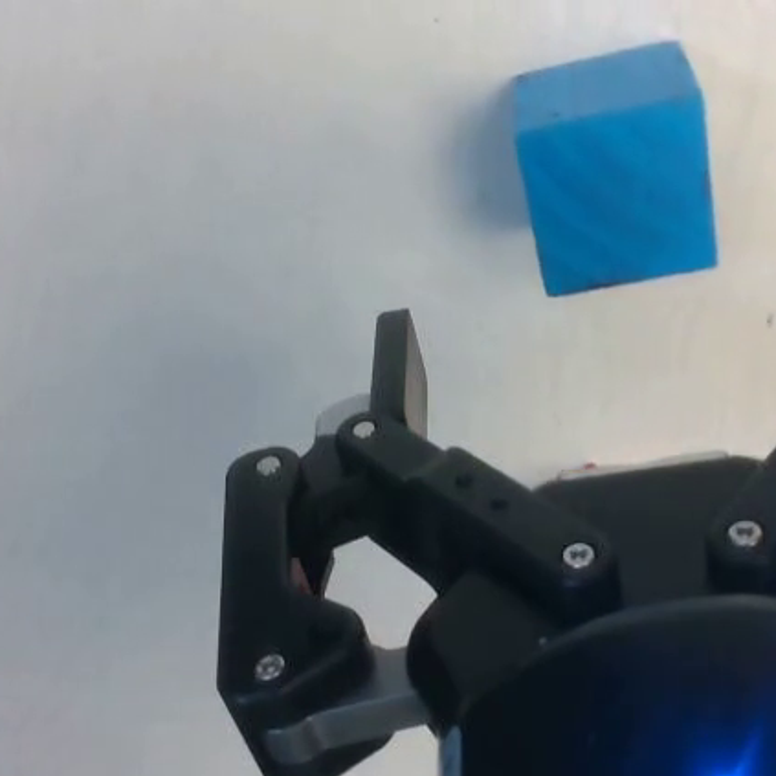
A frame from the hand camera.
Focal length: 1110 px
### In this picture, how far from the camera is the blue cube at column 609, row 129? No need to be exact.
29 cm.

### Find the true width of the blue cube at column 609, row 129. No need to be exact.
5 cm.

### How much does the blue cube at column 609, row 129 measure along its longest side? No need to be exact.
7 cm.

